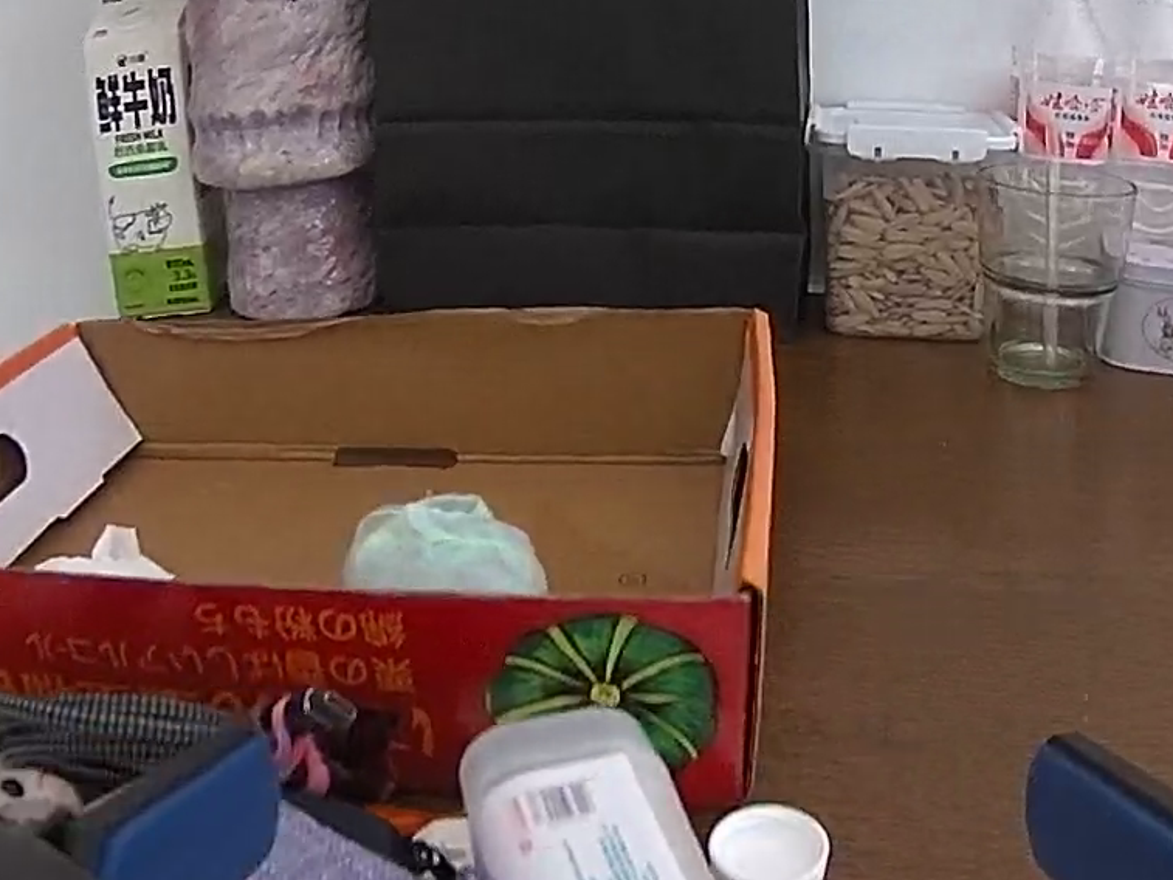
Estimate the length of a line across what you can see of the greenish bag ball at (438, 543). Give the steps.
Actual span ~ 5.5 cm
Edge pixels: (350, 540), (533, 547)
Span in the image = sqrt((533 - 350)**2 + (547 - 540)**2) = 183 px
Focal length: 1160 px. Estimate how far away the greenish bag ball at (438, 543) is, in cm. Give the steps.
Distance from the camera = focal length * actual span / span in the image = 1160 * 5.5 / 183 = 34.9 cm
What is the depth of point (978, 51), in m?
0.688
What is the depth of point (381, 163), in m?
0.670
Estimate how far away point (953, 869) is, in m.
0.286
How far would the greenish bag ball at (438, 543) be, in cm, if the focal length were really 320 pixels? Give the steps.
Distance from the camera = focal length * actual span / span in the image = 320 * 5.5 / 183 = 9.6 cm
